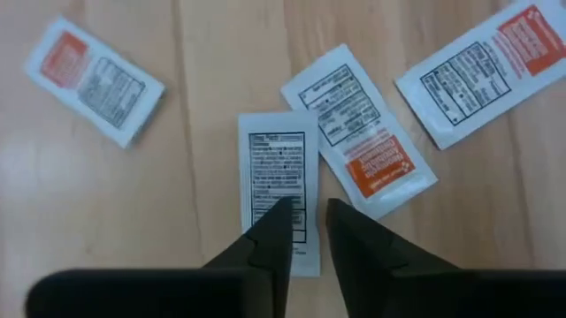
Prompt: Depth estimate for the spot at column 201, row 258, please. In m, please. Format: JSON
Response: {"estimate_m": 0.12}

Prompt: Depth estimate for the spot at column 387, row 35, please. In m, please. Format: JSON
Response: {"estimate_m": 0.12}

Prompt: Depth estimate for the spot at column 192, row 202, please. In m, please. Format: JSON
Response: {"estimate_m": 0.12}

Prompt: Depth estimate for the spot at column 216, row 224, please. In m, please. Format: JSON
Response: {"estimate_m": 0.12}

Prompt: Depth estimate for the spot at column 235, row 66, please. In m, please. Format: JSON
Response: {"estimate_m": 0.12}

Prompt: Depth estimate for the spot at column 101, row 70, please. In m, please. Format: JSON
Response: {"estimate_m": 0.13}

